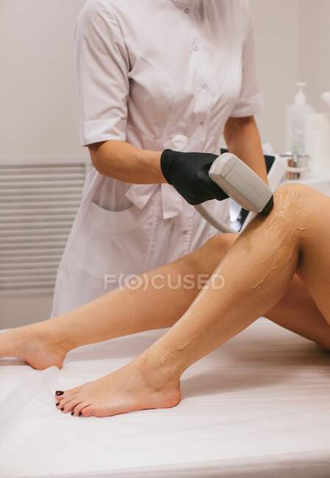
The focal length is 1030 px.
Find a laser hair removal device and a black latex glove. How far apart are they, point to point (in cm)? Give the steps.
Laser hair removal device: pixel (242, 184), depth ≈ 183.9 cm
Black latex glove: pixel (191, 175), depth ≈ 191.4 cm
Offset across the image ≈ 9.1 cm
Depth offset = 191.4 − 183.9 = 7.5 cm
Straight-line distance = √(offset across the image² + depth offset²) = √(9.1² + 7.5²) = 11.8 cm
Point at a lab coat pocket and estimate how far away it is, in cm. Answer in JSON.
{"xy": [112, 242], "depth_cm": 233.8}
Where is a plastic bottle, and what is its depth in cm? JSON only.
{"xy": [298, 121], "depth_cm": 302.8}
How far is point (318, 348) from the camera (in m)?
2.16
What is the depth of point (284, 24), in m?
3.48
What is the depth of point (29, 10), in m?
3.37
